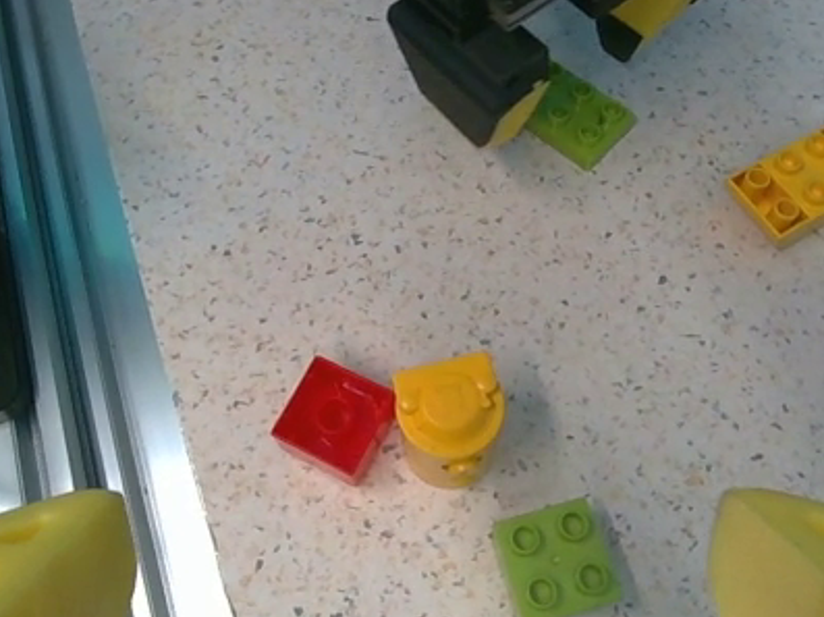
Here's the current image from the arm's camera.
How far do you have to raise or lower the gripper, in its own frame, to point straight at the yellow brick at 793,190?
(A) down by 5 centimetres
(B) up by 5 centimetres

(A)

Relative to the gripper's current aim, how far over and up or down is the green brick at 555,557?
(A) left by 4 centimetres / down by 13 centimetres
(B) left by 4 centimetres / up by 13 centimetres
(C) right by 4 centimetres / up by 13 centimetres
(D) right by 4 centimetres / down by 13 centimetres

(D)

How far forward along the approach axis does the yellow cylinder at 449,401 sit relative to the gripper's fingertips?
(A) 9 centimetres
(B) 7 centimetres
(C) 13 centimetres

(C)

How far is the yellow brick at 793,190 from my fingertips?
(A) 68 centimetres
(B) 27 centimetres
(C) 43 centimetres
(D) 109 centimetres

(B)

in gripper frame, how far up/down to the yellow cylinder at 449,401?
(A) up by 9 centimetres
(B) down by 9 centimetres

(B)

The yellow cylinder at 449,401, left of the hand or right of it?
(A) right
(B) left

(A)

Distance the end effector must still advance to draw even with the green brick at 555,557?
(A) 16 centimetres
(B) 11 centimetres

(B)

